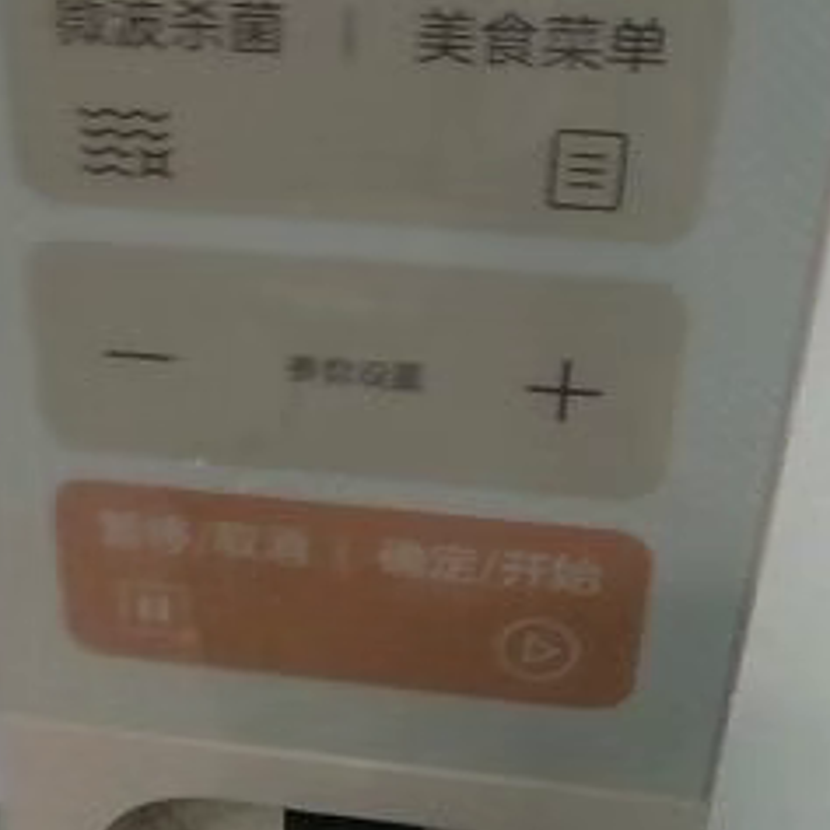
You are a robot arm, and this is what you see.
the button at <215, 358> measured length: 2 inches
